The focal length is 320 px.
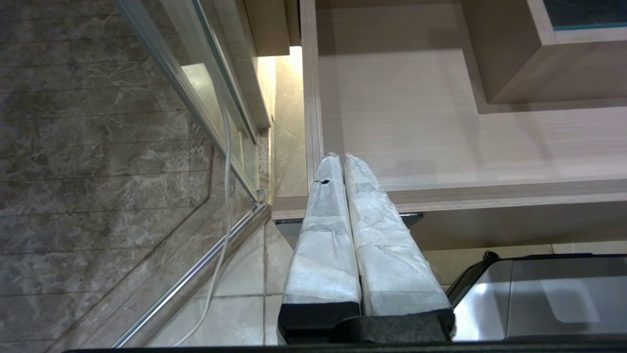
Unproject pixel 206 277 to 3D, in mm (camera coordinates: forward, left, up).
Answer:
(592, 198, -179)

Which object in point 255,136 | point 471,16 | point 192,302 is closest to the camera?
point 471,16

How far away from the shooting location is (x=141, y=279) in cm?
58.7

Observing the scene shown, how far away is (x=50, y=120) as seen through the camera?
71.1cm

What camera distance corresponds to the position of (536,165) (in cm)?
42.5

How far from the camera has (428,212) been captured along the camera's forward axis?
0.756ft

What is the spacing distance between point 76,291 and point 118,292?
0.079 metres

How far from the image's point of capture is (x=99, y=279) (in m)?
0.587

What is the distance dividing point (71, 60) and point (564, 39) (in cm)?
98.0

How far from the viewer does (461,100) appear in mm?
457

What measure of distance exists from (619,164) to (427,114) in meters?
0.266

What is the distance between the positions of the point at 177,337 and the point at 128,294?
12.2 centimetres

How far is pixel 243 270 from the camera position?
0.608 meters

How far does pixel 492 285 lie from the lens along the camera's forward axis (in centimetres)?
37.2

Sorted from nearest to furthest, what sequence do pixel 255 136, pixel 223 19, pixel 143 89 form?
1. pixel 223 19
2. pixel 255 136
3. pixel 143 89

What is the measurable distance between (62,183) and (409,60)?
718 mm

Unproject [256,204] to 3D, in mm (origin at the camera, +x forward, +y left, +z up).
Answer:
(615, 108, -44)

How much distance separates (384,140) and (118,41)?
742mm

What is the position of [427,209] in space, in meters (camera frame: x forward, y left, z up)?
(0.229, -0.084, -0.020)

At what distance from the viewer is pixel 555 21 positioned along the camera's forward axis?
0.350 metres

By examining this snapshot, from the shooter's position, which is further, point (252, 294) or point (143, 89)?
point (143, 89)

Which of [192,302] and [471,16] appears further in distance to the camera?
[192,302]

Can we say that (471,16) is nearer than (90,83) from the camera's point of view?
Yes
